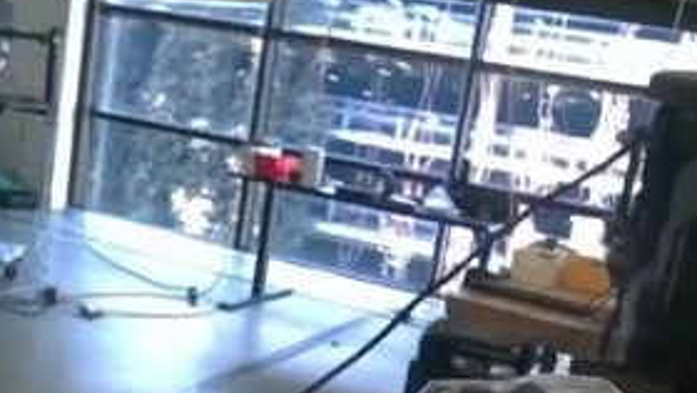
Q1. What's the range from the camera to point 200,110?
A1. approx. 5.50 m

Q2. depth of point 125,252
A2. approx. 5.51 m

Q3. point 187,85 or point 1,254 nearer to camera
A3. point 1,254

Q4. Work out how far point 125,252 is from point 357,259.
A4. approx. 1.58 m

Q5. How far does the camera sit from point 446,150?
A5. approx. 4.85 m

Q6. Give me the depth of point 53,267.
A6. approx. 4.89 m

